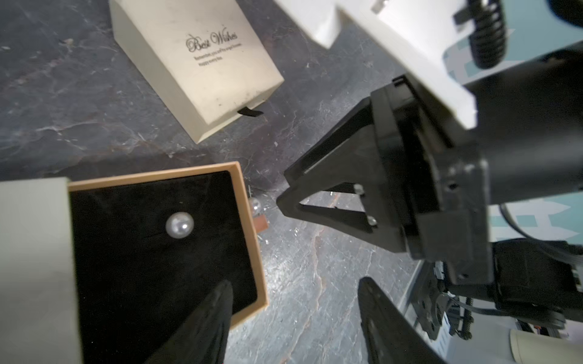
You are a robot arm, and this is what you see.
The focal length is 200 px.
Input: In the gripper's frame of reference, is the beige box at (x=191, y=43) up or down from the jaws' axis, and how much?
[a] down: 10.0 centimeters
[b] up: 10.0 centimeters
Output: [b] up: 10.0 centimeters
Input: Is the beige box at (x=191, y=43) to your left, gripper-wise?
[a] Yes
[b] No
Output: [a] Yes
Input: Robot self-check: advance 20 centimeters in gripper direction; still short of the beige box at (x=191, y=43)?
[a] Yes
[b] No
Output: [b] No
